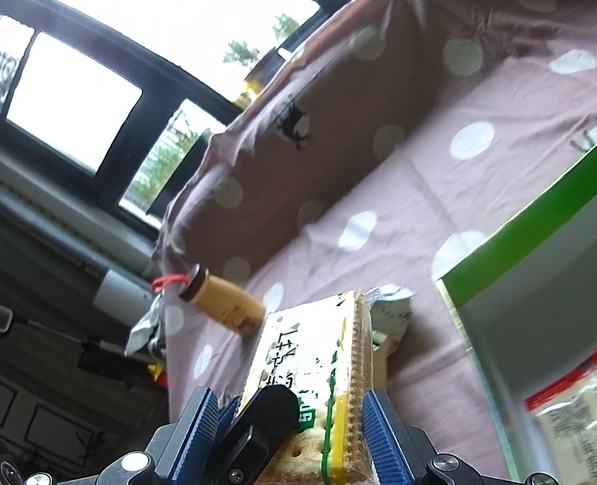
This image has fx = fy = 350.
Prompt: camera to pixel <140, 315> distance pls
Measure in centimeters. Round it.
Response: Roughly 121 centimeters.

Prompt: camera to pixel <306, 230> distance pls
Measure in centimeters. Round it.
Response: Roughly 60 centimeters.

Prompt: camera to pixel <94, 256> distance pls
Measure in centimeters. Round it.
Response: Roughly 127 centimeters.

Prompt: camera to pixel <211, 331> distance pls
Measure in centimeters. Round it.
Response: Roughly 67 centimeters.

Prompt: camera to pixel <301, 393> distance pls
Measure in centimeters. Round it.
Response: Roughly 12 centimeters.

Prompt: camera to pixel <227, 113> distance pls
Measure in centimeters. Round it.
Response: Roughly 123 centimeters.

